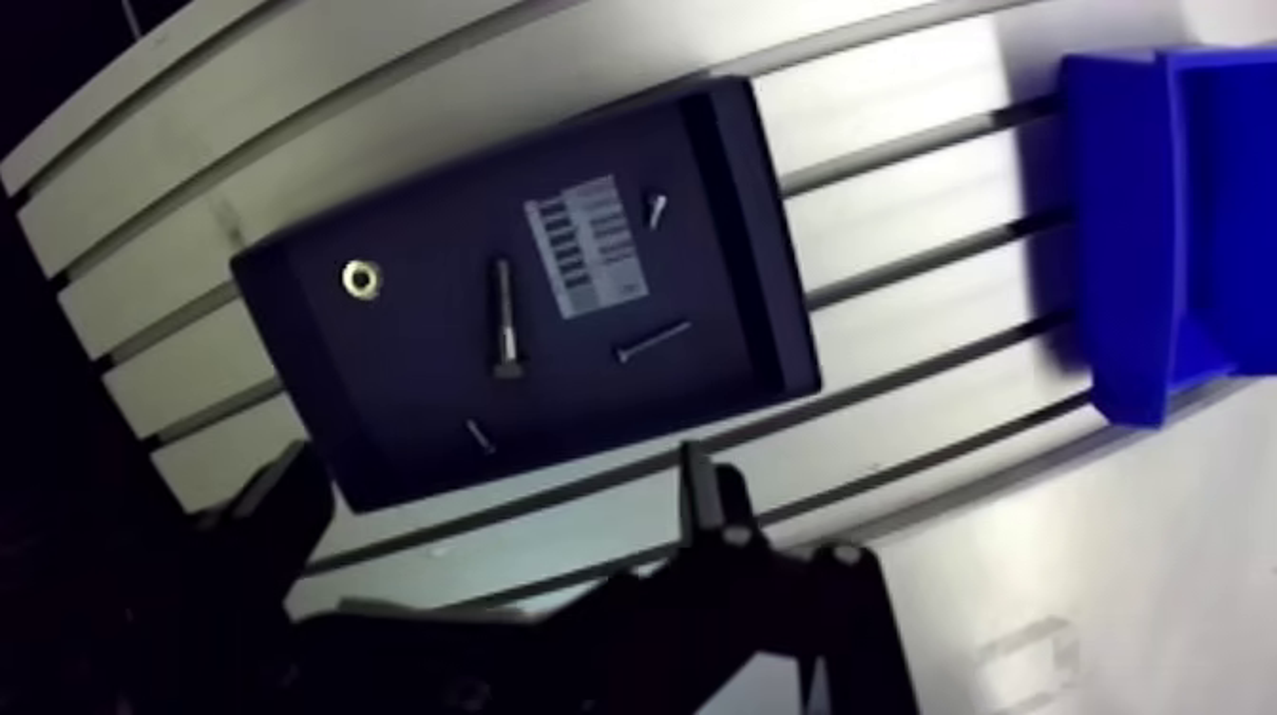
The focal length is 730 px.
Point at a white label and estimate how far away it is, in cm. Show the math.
Location: (578, 221)
Edges: (567, 189), (607, 306)
Size in the image = sqrt((607 - 567)**2 + (306 - 189)**2) = 124 px
Physical size ~ 4.9 cm
Distance = focal length * physical size / size in the image = 730 * 4.9 / 124 = 28.8 cm
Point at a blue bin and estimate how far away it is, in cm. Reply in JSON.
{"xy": [1173, 107], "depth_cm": 18.7}
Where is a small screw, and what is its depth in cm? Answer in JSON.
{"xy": [631, 350], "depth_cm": 29.4}
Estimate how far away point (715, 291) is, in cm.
28.9
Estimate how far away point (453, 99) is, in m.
0.261
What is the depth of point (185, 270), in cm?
28.7
